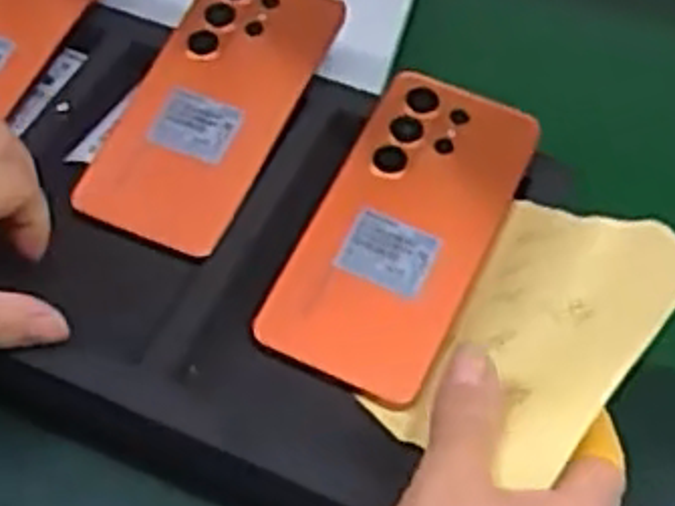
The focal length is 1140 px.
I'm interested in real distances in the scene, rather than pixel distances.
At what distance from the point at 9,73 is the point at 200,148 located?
0.108m

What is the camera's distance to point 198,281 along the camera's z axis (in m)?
0.508

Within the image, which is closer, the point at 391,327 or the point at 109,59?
the point at 391,327

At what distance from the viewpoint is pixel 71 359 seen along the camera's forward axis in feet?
1.505

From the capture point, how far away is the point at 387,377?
0.486m

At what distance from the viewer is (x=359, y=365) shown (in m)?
0.491

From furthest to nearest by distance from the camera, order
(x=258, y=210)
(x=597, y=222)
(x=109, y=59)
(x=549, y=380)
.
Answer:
1. (x=109, y=59)
2. (x=258, y=210)
3. (x=597, y=222)
4. (x=549, y=380)

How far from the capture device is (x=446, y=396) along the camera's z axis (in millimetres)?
420

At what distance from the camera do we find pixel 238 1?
591 mm

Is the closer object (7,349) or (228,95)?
(7,349)

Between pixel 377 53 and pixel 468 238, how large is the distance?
0.165m

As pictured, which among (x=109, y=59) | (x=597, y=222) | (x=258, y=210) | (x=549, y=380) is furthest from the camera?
(x=109, y=59)

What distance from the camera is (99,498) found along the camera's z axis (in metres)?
0.481

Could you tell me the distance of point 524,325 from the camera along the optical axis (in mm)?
456

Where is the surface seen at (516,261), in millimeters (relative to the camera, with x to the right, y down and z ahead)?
(75, 4, 495)

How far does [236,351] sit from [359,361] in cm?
5.3

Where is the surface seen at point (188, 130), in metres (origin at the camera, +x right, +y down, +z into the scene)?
(-0.073, -0.060, 0.553)

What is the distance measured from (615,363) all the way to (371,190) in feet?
0.536

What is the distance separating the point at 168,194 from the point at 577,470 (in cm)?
22.5

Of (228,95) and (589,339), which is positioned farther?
(228,95)

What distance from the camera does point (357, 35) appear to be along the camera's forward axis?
64.1 cm

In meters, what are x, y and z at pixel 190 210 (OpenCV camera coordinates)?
(-0.069, -0.020, 0.525)

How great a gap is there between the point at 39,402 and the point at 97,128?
15.9 cm
